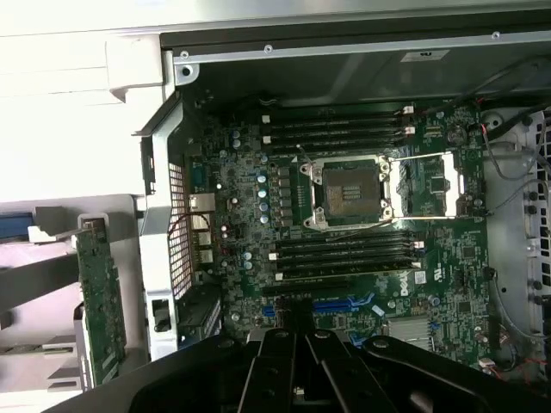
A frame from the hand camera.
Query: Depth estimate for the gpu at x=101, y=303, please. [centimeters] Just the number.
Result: 31.2
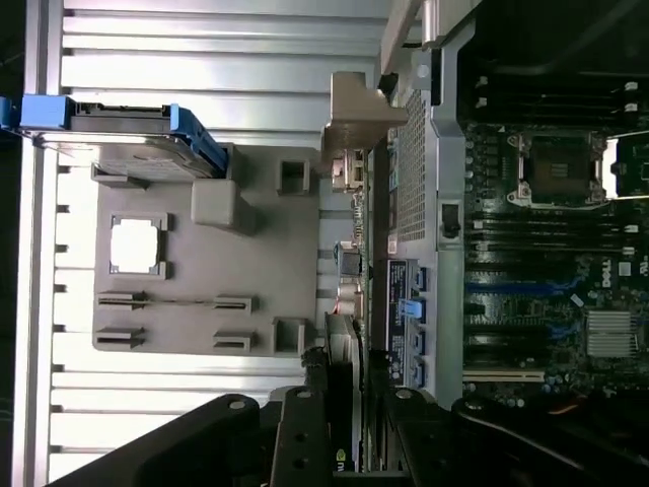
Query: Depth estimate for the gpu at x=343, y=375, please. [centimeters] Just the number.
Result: 13.7
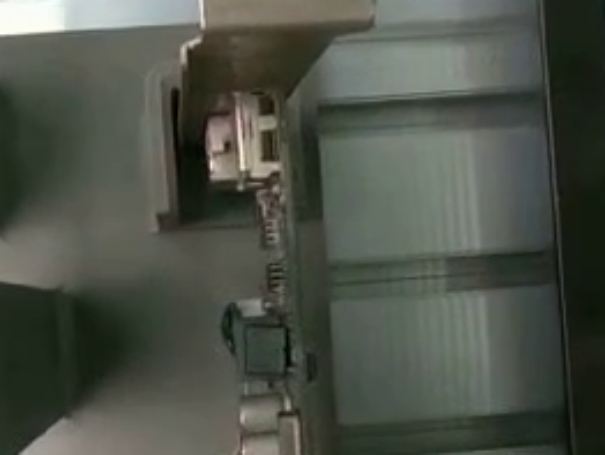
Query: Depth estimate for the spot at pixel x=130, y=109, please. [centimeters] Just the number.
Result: 21.7
